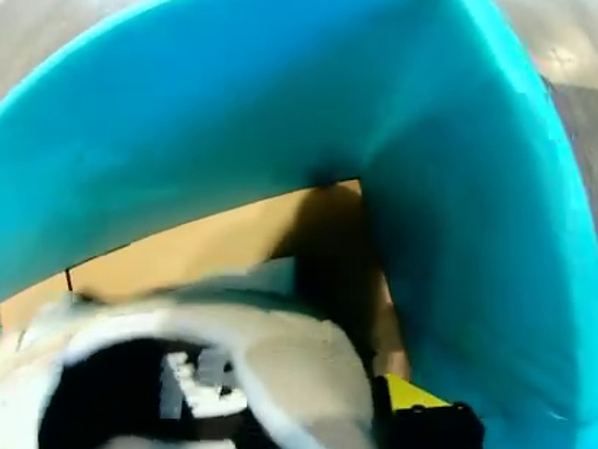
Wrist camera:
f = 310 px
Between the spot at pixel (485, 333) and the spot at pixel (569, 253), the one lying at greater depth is the spot at pixel (485, 333).
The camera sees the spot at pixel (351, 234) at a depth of 167 mm.
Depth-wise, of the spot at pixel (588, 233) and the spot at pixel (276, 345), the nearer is the spot at pixel (588, 233).
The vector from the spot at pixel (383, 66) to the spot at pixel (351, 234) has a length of 107 mm.
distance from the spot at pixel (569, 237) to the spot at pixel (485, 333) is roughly 43 mm
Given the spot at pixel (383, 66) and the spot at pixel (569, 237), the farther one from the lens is the spot at pixel (383, 66).
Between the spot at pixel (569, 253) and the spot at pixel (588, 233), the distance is 5 mm.
